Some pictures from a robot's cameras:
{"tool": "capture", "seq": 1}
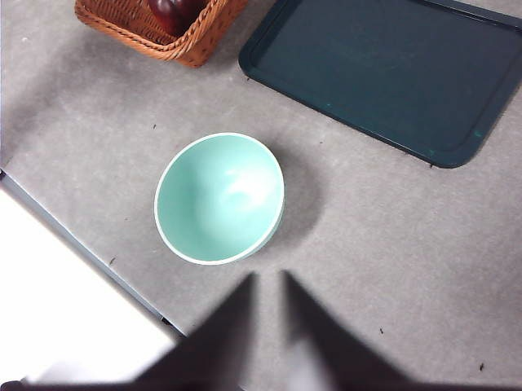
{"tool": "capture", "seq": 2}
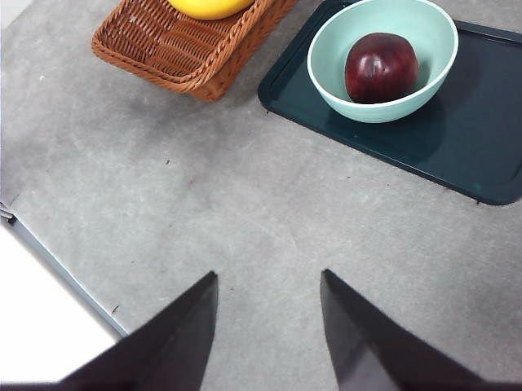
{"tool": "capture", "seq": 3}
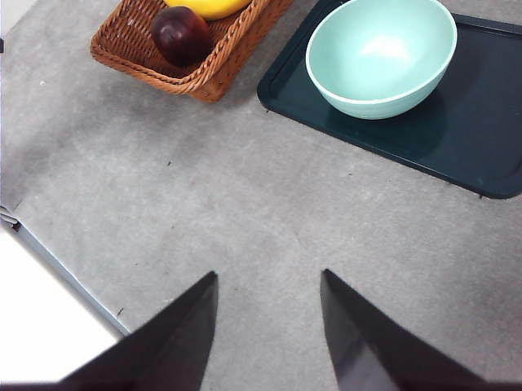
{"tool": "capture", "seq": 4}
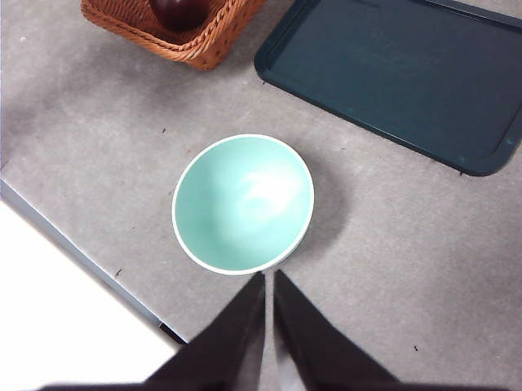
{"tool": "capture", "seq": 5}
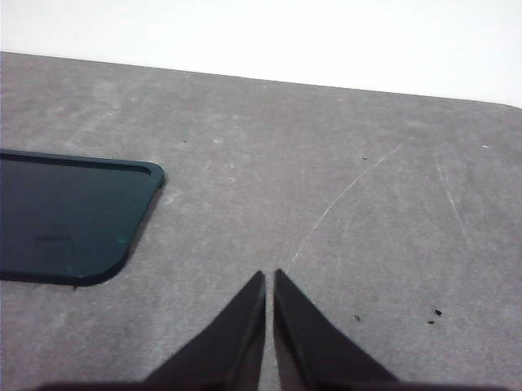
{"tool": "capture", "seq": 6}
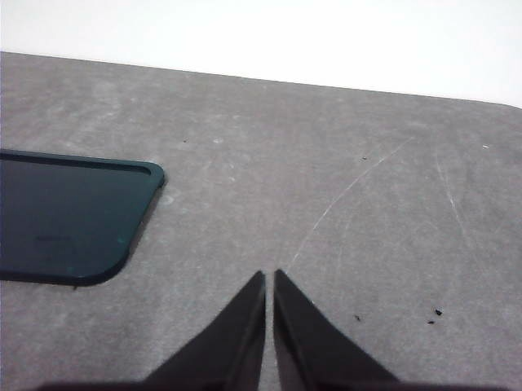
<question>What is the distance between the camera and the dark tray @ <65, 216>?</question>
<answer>approximately 30.8 cm</answer>
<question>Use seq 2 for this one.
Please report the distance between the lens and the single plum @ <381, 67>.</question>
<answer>approximately 30.4 cm</answer>
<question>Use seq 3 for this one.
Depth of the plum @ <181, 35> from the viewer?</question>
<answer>approximately 40.5 cm</answer>
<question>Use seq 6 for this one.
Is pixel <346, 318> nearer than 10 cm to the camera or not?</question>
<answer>no</answer>
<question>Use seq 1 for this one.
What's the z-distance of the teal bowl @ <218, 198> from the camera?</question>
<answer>approximately 37.2 cm</answer>
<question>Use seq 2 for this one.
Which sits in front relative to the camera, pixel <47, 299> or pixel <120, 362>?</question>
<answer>pixel <120, 362></answer>
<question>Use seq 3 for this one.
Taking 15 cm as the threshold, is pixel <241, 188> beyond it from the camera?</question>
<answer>yes</answer>
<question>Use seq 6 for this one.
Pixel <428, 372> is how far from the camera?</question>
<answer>approximately 22.7 cm</answer>
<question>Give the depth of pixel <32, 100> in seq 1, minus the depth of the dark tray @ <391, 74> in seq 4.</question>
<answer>13.8 cm</answer>
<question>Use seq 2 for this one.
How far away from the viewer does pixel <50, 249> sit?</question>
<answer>approximately 40.2 cm</answer>
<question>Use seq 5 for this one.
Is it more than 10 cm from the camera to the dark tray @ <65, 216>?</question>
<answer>yes</answer>
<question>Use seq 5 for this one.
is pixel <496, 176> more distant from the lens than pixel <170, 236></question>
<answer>yes</answer>
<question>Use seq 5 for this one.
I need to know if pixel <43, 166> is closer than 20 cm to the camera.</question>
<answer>no</answer>
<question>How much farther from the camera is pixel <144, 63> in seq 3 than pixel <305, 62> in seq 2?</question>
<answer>6.5 cm</answer>
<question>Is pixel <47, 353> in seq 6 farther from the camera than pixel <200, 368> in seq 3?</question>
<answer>yes</answer>
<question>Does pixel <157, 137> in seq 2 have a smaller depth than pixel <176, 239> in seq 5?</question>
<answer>no</answer>
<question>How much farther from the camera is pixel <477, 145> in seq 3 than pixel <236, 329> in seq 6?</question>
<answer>21.8 cm</answer>
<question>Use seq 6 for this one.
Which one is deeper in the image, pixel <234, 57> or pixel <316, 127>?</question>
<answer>pixel <234, 57></answer>
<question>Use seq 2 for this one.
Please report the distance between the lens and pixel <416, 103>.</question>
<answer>approximately 29.1 cm</answer>
